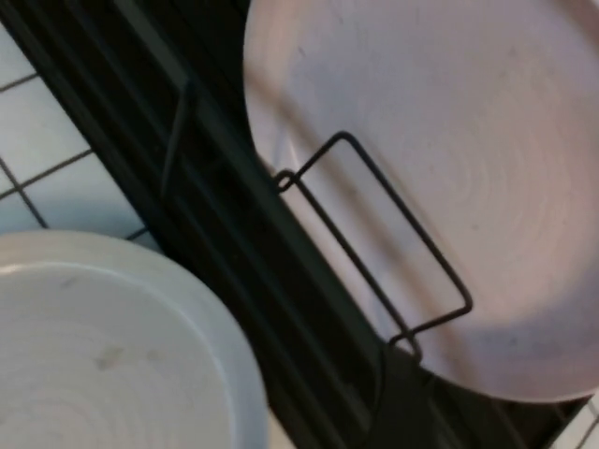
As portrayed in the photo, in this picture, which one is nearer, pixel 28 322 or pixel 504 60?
pixel 504 60

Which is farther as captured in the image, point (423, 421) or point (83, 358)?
point (83, 358)

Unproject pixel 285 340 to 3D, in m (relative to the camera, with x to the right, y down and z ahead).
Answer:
(-0.003, 0.055, 0.282)

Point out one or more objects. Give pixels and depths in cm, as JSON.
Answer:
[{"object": "plate", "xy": [449, 179], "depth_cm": 24.0}]

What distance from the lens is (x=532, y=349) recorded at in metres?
0.232

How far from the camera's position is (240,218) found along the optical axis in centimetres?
29.6

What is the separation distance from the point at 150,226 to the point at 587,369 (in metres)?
0.209

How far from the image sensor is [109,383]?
0.881ft

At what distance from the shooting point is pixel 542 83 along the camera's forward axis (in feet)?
0.662

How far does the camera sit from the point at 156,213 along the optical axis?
28.9 centimetres

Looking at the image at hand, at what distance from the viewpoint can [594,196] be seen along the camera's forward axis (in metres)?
0.206

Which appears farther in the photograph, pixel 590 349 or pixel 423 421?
pixel 590 349

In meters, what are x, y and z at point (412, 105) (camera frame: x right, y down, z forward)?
(0.051, -0.053, 0.239)

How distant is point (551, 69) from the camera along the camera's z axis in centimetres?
19.8

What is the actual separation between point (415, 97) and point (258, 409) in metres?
0.161

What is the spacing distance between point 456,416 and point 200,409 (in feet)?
0.452

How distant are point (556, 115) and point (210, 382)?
0.193 metres

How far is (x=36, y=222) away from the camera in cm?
28.6
